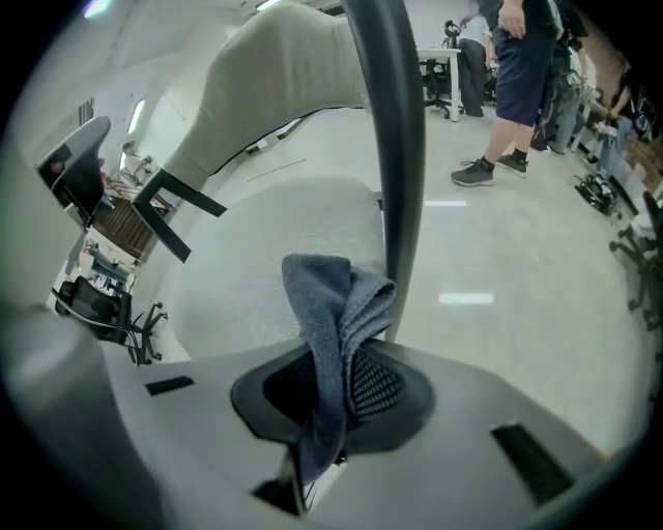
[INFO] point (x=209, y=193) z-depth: 2.0 m.
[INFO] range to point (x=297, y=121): 2.6 m.
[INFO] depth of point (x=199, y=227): 1.6 m.
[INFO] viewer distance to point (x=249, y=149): 2.5 m.
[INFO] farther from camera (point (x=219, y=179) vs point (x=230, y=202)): Point (x=219, y=179).
